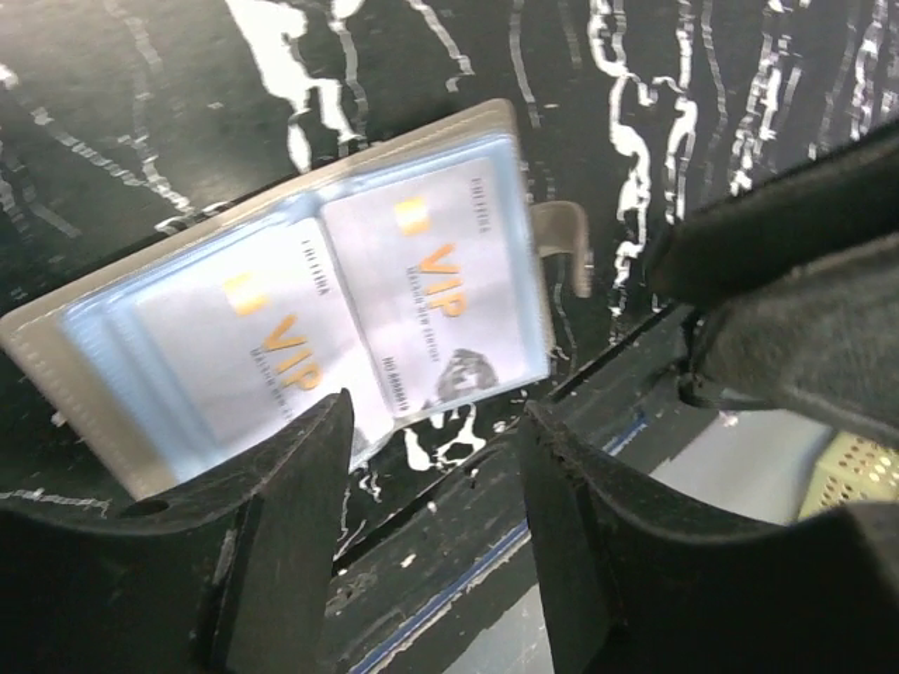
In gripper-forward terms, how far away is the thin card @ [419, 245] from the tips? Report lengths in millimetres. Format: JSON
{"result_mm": 53}
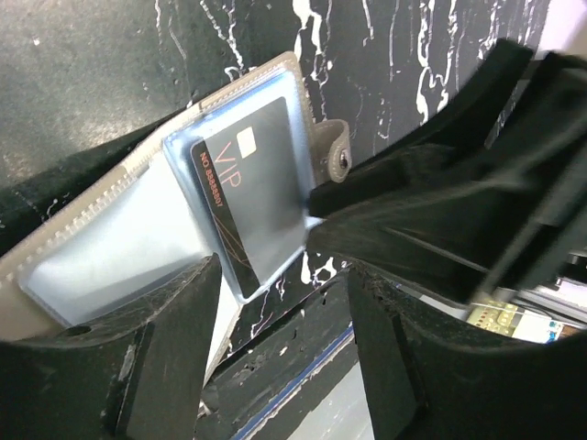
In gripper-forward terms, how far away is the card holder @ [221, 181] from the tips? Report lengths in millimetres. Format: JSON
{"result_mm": 24}
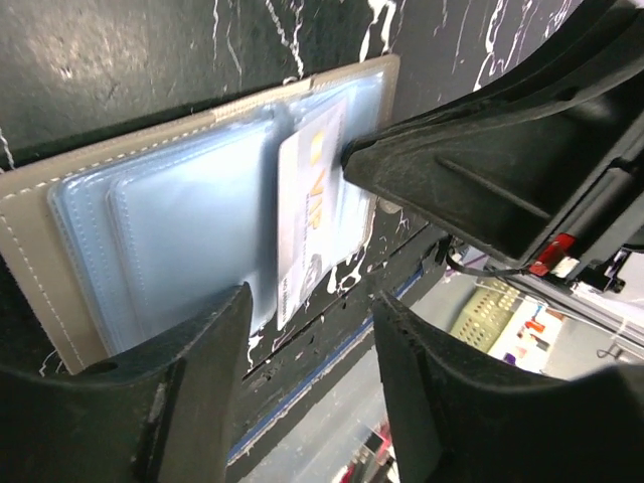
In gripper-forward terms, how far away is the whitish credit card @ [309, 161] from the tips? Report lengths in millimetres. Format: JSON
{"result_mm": 35}
